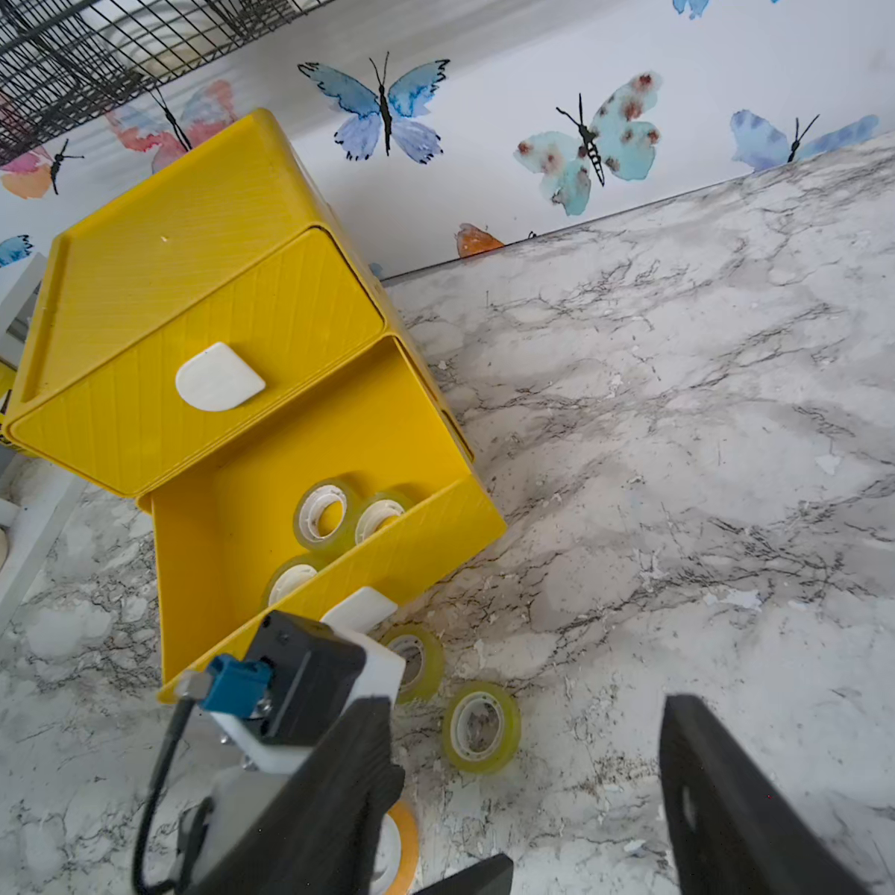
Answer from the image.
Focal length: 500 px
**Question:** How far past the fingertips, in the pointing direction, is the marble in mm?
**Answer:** Approx. 250mm.

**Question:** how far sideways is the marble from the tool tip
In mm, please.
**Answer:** Right: 228mm.

